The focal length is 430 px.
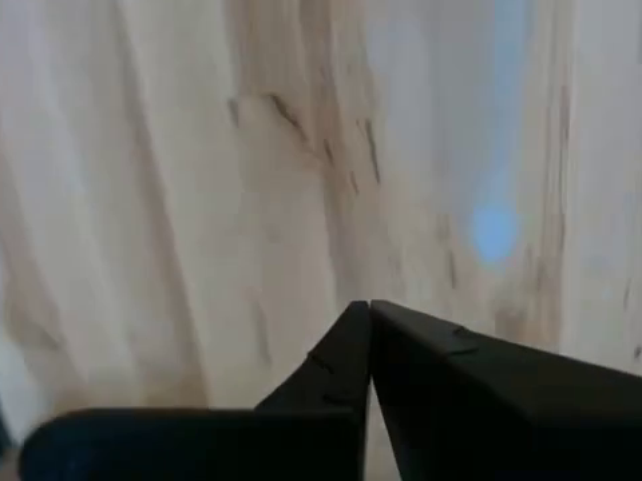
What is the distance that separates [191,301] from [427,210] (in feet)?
0.477

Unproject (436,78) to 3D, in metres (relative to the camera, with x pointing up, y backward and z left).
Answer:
(0.082, -0.218, -0.059)

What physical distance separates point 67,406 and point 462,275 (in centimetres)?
26.1

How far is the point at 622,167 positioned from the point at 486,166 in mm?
73

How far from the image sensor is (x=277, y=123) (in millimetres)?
227

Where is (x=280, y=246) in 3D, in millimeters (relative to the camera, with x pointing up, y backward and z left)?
(-3, -245, 23)

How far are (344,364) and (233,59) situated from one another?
192 mm

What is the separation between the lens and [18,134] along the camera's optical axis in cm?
23.1

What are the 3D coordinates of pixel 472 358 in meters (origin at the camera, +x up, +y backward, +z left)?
(-0.017, -0.063, -0.022)

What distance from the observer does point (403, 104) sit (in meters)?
0.222

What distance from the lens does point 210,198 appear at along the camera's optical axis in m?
0.238

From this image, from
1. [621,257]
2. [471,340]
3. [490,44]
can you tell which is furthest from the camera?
[621,257]

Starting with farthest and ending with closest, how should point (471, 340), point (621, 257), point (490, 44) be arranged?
1. point (621, 257)
2. point (490, 44)
3. point (471, 340)

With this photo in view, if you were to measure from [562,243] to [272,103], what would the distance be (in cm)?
17.7

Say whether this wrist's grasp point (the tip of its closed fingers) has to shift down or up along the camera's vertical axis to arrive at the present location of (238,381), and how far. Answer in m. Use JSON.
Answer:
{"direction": "down", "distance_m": 0.069}

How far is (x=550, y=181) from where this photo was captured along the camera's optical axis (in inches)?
9.09

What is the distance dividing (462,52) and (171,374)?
247 millimetres

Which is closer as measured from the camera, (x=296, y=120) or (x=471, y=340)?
(x=471, y=340)

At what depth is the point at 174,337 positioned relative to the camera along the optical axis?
263 millimetres

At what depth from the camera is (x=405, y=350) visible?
7.8 centimetres

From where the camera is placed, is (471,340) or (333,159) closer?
(471,340)

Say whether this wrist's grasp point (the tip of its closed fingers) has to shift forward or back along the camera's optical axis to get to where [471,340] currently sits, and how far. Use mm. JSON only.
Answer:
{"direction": "back", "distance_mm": 35}

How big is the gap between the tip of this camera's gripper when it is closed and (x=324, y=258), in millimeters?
138

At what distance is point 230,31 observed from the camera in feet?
0.705

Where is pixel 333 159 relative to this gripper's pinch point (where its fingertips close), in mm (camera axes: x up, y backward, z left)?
(62, -122, 5)

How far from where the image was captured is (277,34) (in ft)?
0.704
